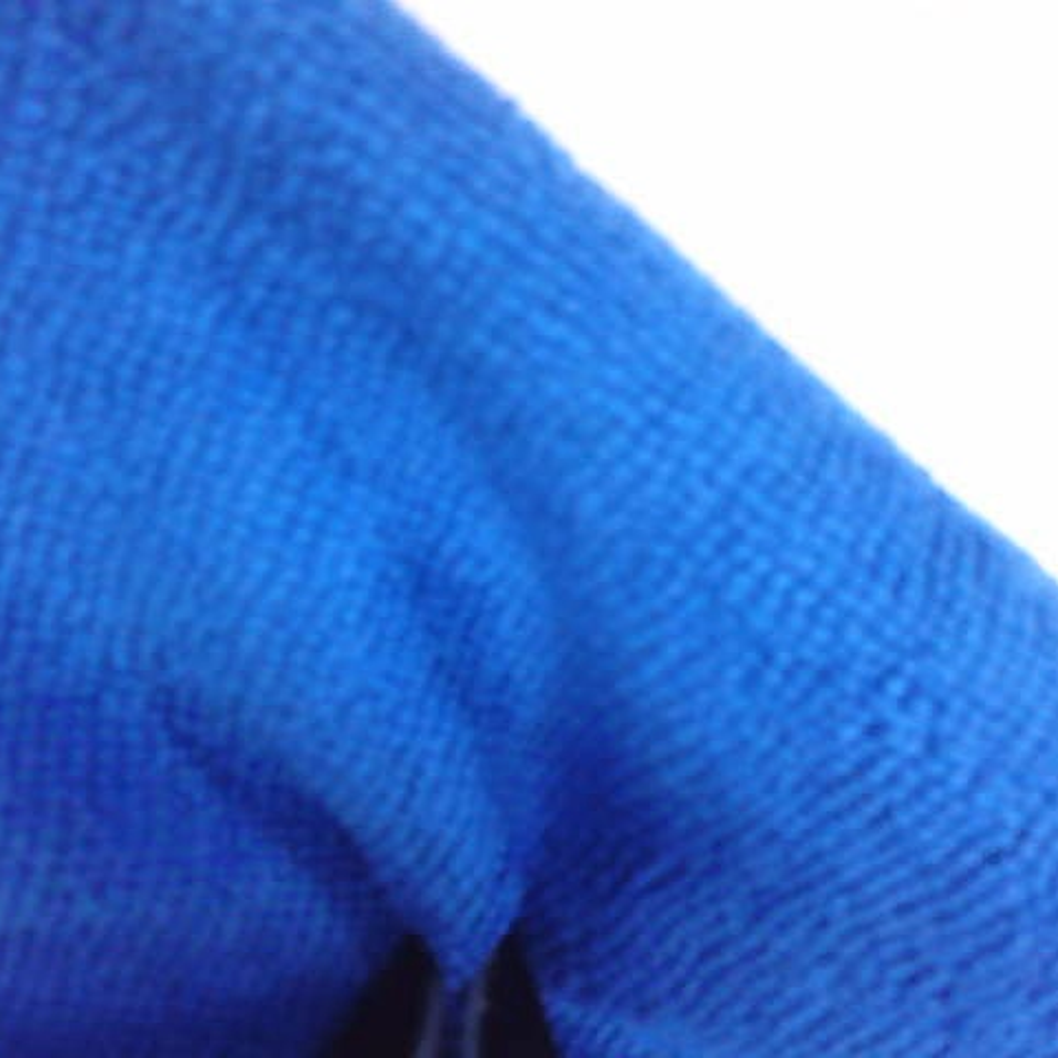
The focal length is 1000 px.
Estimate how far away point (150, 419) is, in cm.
8.4
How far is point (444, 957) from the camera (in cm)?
9.0
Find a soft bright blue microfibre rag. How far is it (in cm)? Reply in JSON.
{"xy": [360, 563], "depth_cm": 8.7}
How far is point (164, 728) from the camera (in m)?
0.091
